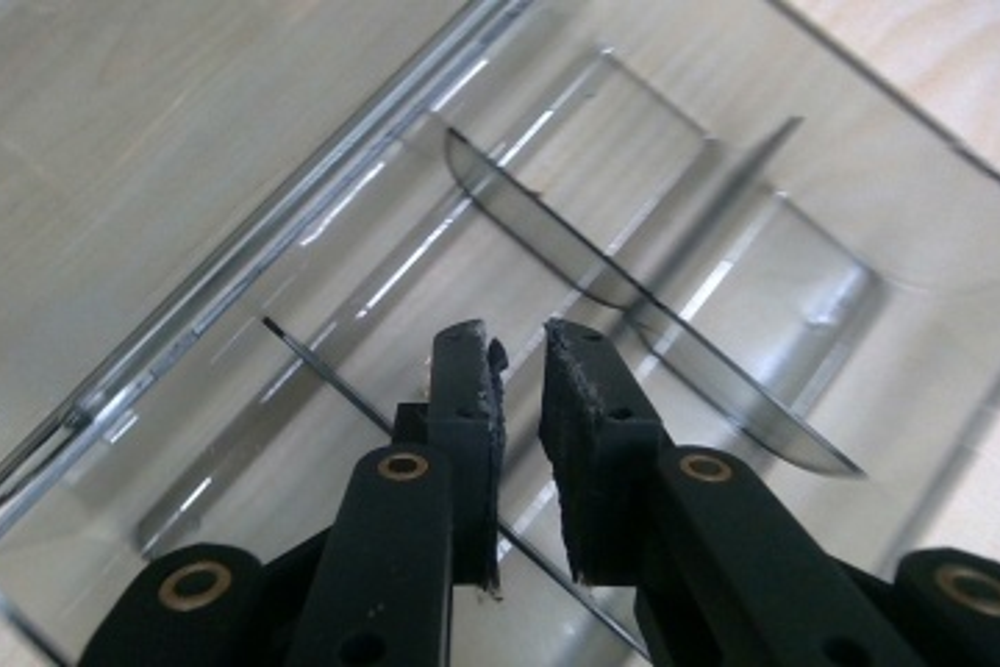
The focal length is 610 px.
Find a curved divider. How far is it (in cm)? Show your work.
Position in the image: (598, 265)
Edge pixels: (444, 151), (835, 477)
Span in the image = sqrt((835 - 444)^2 + (477 - 151)^2) = 509 px
Actual span ≈ 12.5 cm
Distance from the camera = focal length * actual span / span in the image = 610 * 12.5 / 509 = 15.0 cm
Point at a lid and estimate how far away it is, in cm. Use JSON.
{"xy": [84, 182], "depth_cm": 15.5}
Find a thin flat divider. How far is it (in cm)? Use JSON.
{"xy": [320, 365], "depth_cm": 14.9}
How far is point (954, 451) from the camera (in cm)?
16.1
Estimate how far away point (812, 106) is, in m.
0.168
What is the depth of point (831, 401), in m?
0.160
